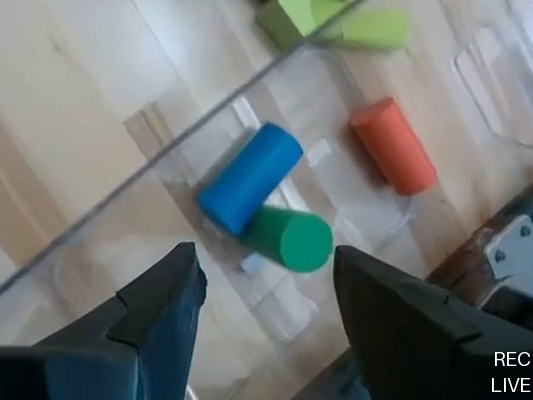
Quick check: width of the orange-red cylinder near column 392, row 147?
3.1cm.
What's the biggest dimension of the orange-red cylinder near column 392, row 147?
6.6cm.
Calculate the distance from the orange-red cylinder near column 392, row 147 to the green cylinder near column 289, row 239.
10.8cm.
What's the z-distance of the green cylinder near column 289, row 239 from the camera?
19.6cm.
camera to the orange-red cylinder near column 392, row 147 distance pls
25.8cm.
